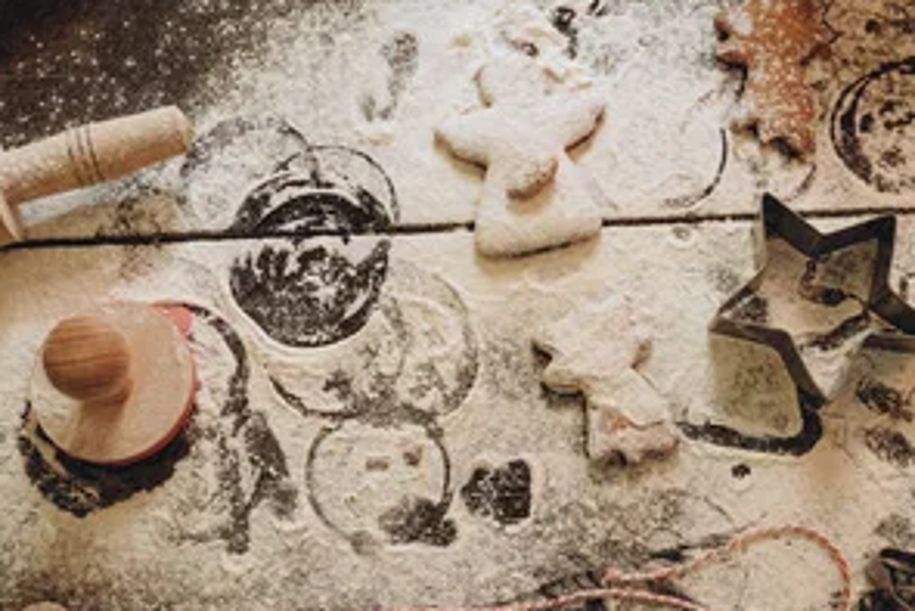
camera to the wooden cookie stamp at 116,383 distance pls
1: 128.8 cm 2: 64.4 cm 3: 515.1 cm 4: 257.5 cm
2
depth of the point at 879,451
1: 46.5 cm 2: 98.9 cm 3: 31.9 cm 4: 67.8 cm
4
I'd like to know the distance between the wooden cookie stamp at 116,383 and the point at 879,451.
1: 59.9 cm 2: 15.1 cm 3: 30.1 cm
3
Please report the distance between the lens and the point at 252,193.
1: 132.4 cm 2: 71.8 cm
2
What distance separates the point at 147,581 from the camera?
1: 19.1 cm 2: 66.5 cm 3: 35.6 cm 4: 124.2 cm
2
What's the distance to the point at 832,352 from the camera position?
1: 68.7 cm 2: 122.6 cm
1
